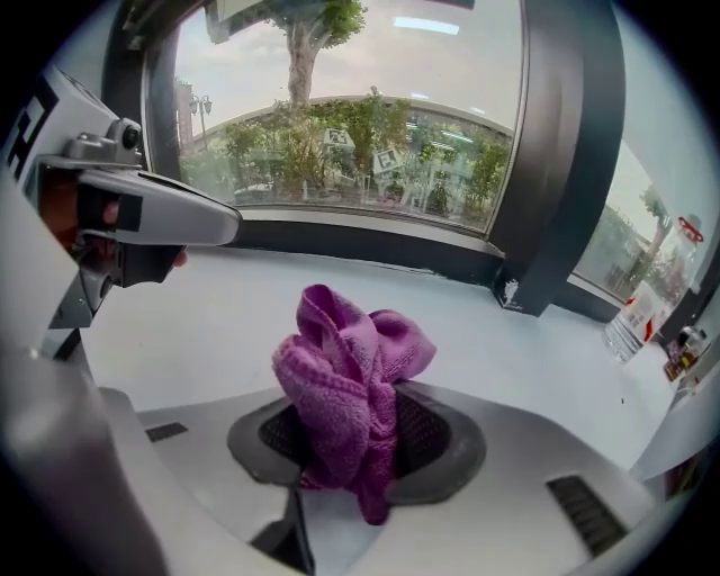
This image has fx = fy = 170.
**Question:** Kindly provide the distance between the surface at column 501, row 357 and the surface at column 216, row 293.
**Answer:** 31.3 cm

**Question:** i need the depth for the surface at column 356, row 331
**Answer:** 10.0 cm

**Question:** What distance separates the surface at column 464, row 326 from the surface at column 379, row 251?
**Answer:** 13.1 cm

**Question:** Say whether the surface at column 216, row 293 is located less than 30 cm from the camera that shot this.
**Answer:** yep

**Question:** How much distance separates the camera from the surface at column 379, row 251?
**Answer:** 21.2 cm

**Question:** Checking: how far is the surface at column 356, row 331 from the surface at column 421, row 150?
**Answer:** 26.4 cm

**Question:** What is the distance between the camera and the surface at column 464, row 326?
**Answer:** 15.4 cm

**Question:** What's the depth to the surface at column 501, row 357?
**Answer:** 12.7 cm

